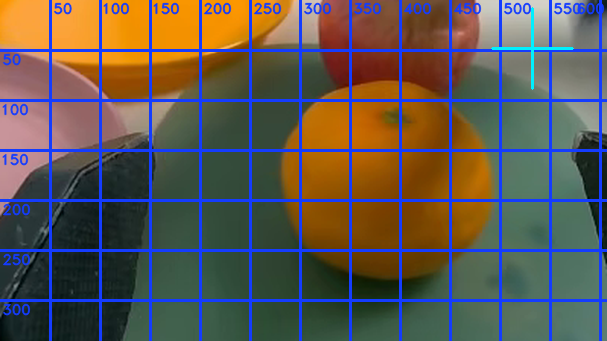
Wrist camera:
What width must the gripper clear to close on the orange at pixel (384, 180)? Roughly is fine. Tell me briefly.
Something like 7 cm.
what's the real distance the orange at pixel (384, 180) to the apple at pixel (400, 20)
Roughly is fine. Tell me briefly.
Close to 10 cm.
